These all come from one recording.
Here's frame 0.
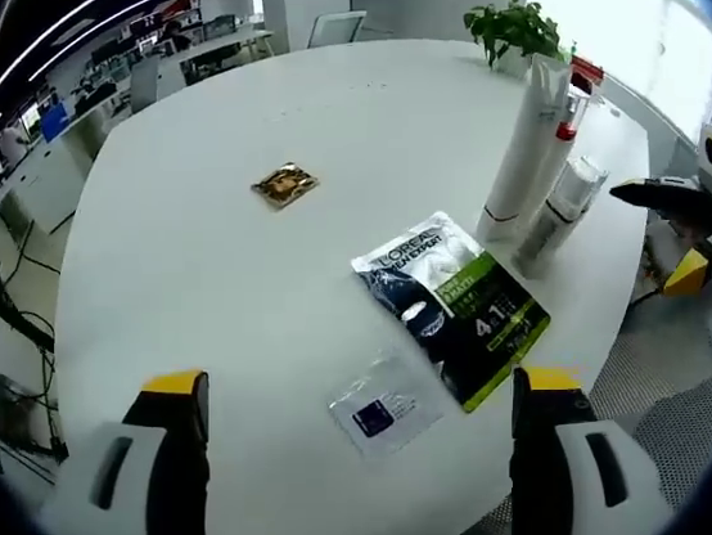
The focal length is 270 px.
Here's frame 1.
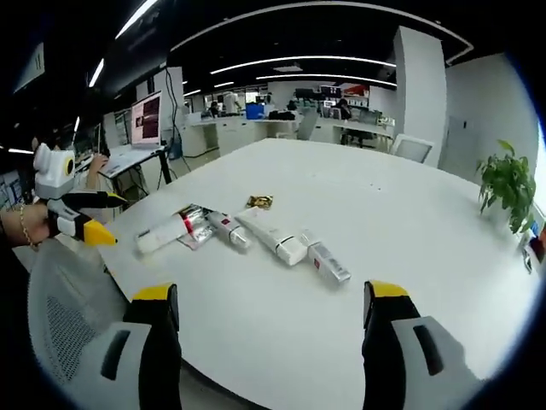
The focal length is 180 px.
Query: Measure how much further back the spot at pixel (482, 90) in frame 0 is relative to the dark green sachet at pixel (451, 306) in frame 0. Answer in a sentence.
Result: The spot at pixel (482, 90) in frame 0 is 302 mm farther back.
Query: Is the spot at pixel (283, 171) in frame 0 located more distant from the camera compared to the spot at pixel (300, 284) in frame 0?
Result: Yes.
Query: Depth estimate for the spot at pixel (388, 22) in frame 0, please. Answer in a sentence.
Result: Its depth is about 2160 mm.
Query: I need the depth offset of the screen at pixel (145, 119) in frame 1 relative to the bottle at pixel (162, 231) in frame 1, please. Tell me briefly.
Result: Approximately 271 mm.
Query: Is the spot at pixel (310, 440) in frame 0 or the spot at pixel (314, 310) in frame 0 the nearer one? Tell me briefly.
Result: the spot at pixel (310, 440) in frame 0
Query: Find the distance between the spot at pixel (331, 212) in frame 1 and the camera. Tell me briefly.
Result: Around 418 mm.
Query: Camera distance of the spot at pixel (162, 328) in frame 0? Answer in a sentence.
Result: It's 207 mm away.
